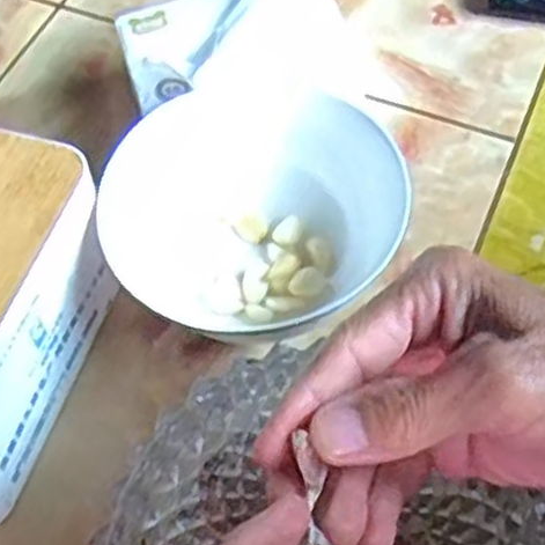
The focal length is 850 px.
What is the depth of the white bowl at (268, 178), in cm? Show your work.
Edges: (95, 215), (410, 215)
Real size ≈ 15.8 cm
Apparent size = 410 - 95 = 315 px
Depth = focal length · real size / apparent size = 850 · 15.8 / 315 = 42.6 cm
